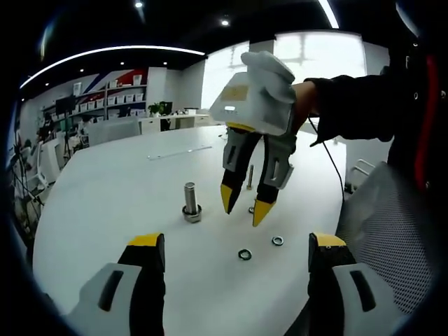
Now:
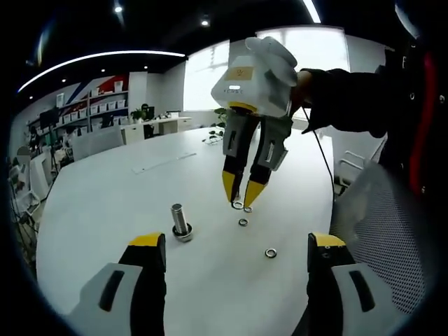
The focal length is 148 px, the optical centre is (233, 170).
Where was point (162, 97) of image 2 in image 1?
[181, 93]
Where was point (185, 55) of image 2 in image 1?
[205, 54]
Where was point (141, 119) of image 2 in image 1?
[158, 113]
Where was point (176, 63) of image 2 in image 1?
[195, 61]
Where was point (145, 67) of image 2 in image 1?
[165, 63]
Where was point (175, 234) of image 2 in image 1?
[184, 214]
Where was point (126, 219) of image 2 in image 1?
[137, 198]
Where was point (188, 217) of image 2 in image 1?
[198, 200]
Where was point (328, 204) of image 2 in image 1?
[337, 203]
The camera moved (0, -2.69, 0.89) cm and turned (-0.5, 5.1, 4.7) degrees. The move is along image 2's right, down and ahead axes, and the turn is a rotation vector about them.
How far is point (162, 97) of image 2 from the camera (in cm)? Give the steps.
Same point in image 1: (181, 93)
Lens distortion: too large to triangulate
Depth by eye ~ 468.1 cm
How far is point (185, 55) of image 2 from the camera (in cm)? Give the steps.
Same point in image 1: (205, 54)
Lens distortion: too large to triangulate
Depth by eye ~ 347.4 cm
